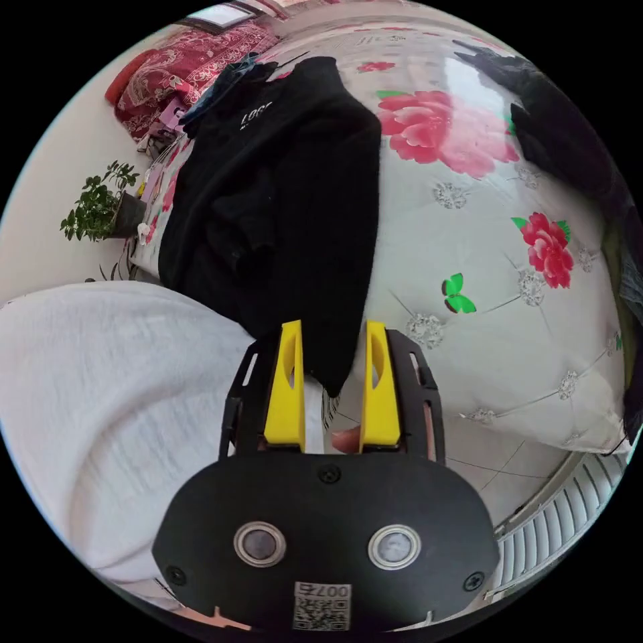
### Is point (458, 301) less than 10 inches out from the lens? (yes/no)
yes

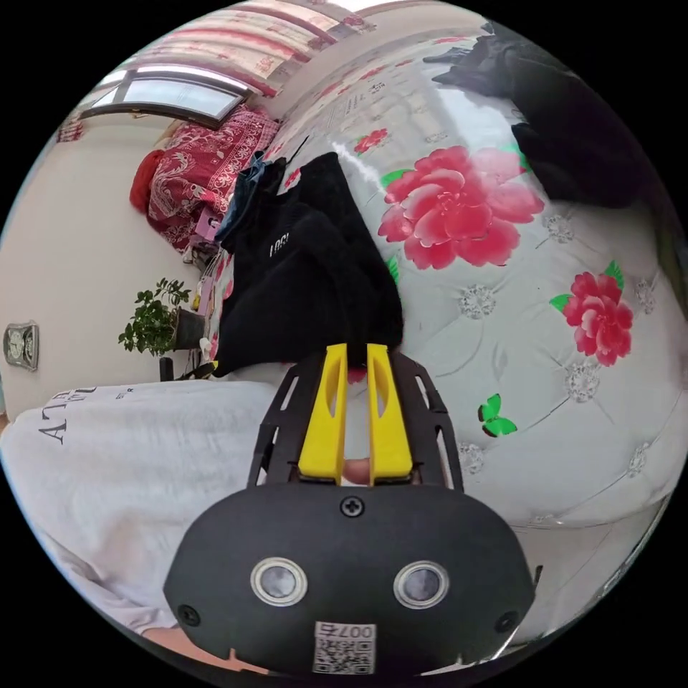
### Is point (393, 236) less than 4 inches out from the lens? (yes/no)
no

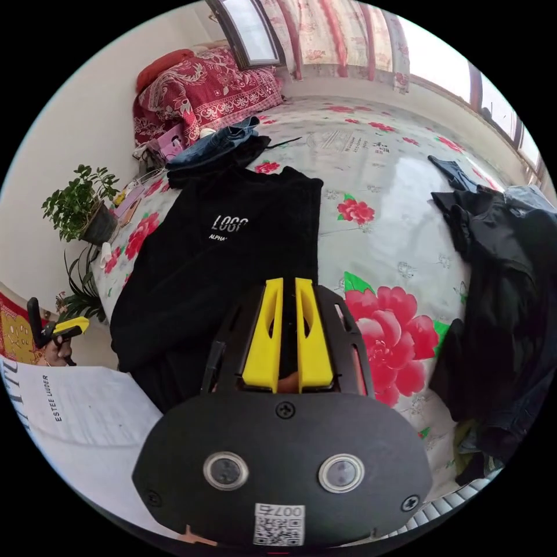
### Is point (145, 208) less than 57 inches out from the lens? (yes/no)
yes

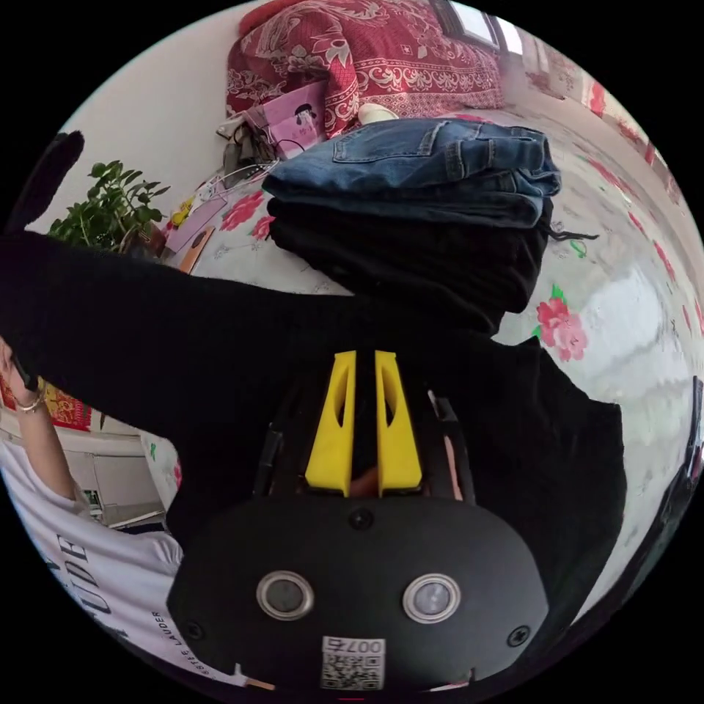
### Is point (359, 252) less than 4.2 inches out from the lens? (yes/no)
no

